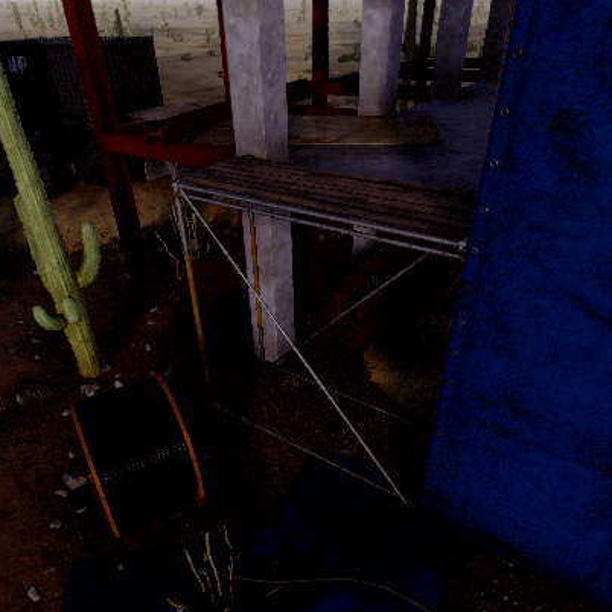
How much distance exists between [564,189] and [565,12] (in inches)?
46.9

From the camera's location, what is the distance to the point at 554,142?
3.92 meters

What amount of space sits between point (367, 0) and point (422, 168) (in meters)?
4.28

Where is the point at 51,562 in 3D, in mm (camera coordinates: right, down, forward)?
(-3373, 3402, 6055)

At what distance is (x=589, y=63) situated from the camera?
3.61m

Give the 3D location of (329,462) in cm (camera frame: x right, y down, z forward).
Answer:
(36, 244, 737)

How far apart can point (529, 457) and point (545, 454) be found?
19 cm

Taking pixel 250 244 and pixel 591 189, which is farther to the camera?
pixel 250 244

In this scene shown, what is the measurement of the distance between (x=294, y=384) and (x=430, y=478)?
11.1 feet

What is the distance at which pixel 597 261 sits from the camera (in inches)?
160

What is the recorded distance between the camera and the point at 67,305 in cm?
806

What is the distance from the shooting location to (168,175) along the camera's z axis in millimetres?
19707

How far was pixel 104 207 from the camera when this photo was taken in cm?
1683

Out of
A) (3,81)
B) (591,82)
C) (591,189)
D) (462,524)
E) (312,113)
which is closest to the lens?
(591,82)

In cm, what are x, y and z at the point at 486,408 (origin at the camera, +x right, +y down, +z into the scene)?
(195, 113, 526)

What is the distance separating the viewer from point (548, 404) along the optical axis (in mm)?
4829

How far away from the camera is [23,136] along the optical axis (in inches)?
292

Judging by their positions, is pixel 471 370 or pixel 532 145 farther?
pixel 471 370

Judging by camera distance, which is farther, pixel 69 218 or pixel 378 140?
pixel 69 218

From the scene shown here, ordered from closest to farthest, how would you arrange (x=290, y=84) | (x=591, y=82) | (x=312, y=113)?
(x=591, y=82) < (x=312, y=113) < (x=290, y=84)

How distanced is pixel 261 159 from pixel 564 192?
15.4 feet

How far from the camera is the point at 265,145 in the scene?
7653 millimetres

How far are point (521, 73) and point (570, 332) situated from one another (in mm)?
2182
